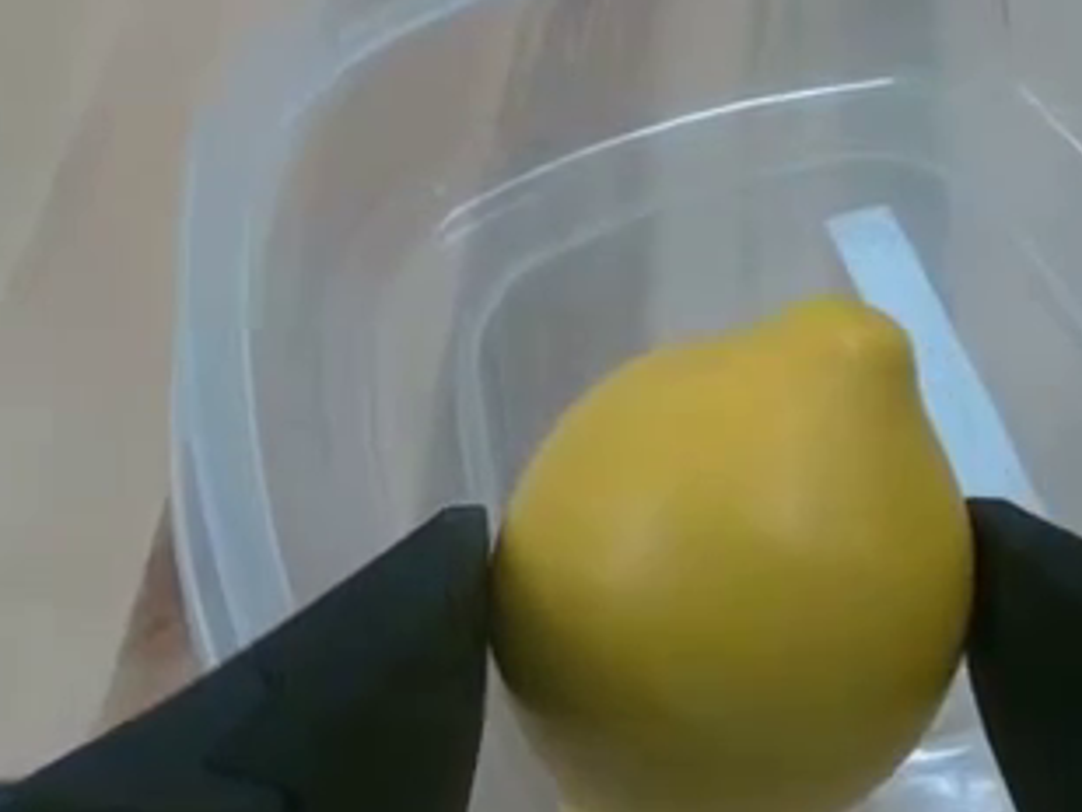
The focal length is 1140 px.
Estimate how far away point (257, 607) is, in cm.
17.8
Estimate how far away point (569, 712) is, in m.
0.10
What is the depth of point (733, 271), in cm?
20.0
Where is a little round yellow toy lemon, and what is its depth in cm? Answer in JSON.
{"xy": [733, 547], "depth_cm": 8.9}
